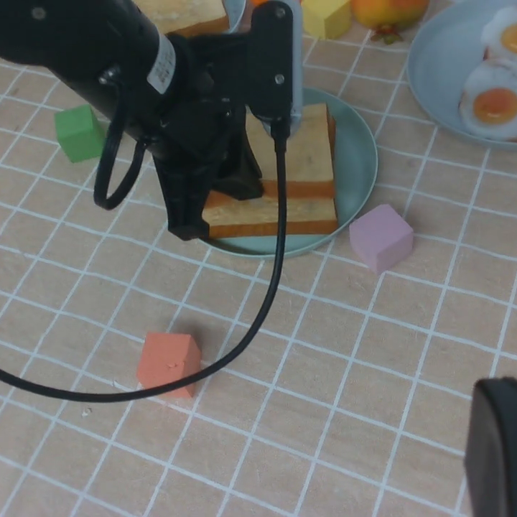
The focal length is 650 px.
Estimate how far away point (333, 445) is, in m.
0.46
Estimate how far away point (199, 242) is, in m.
0.55
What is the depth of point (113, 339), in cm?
52.1
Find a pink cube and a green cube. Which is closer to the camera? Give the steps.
Pink cube: at (379, 230), depth ≈ 49.4 cm
Green cube: at (79, 130), depth ≈ 59.4 cm
Depths: 49.4 < 59.4
Answer: pink cube
